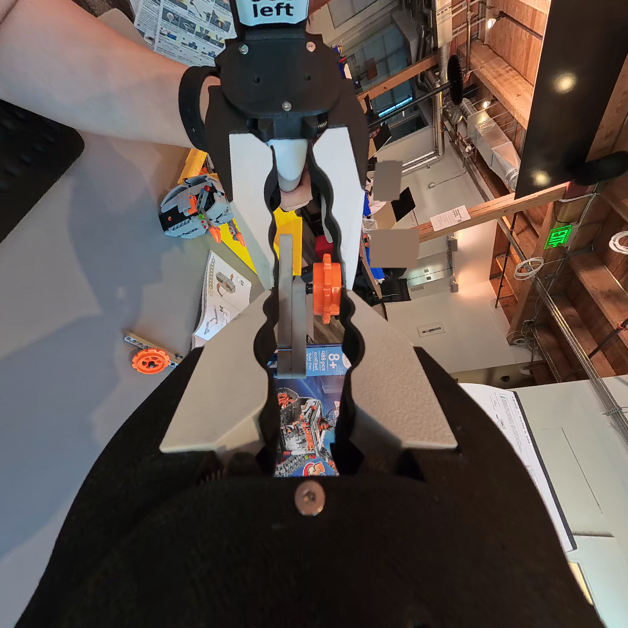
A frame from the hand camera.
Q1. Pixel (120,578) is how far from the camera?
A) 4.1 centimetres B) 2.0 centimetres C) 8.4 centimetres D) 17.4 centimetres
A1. A

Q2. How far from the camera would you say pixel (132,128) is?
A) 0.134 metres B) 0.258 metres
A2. B

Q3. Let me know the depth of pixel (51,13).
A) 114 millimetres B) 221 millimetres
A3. B

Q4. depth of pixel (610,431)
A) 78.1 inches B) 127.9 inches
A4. B

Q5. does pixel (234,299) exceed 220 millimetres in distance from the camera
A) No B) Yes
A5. B

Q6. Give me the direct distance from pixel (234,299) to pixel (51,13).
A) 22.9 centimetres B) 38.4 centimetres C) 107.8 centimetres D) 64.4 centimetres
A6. B

